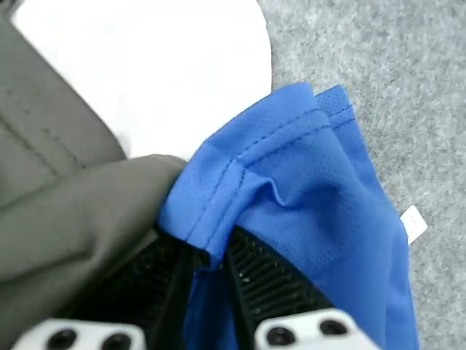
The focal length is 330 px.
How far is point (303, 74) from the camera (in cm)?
16.0
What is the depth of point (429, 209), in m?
0.179
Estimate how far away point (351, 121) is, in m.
0.136
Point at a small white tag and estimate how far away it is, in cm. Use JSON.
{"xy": [413, 222], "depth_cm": 17.7}
